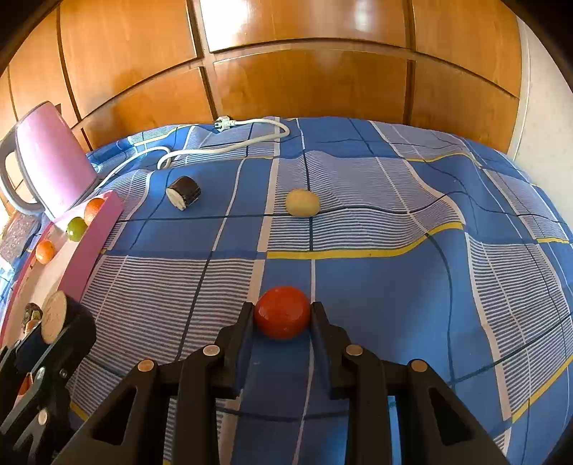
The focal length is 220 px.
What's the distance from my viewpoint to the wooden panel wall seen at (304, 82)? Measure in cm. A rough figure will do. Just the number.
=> 31
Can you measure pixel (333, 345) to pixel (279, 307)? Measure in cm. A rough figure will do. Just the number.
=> 3
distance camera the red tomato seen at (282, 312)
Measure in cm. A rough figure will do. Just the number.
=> 11
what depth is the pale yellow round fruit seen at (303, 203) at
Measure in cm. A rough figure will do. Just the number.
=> 18
